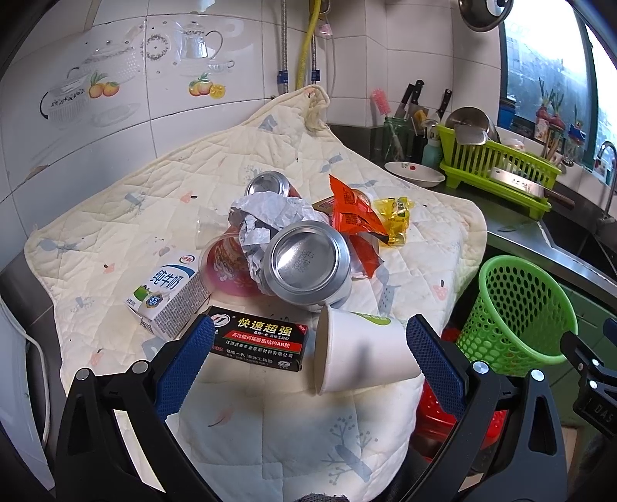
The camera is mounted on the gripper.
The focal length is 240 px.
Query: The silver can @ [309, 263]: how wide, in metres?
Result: 0.065 metres
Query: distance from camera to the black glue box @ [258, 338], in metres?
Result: 0.205 metres
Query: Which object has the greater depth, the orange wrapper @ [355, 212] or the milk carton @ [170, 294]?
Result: The orange wrapper
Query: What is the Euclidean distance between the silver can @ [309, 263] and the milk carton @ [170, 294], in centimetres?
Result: 15.6 centimetres
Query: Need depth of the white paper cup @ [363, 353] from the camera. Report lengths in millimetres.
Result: 154 millimetres
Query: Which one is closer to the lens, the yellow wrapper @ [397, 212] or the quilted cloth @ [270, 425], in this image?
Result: The quilted cloth
